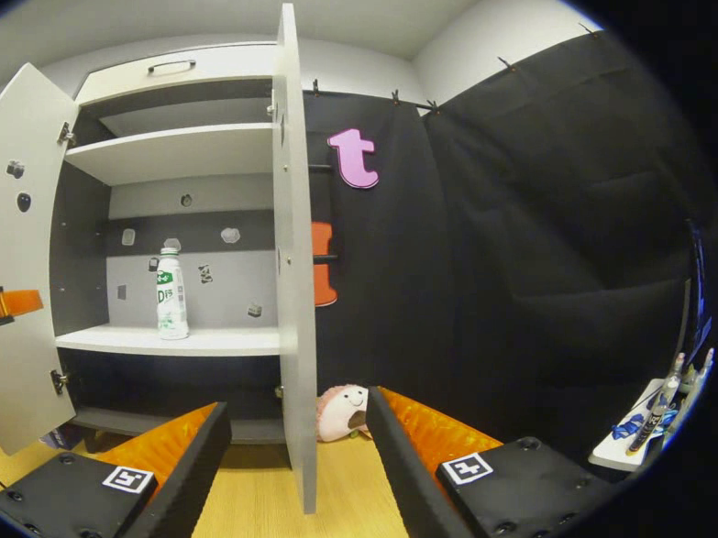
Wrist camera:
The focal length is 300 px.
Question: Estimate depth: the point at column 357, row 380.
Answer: 1030 mm

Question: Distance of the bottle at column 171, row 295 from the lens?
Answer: 514 mm

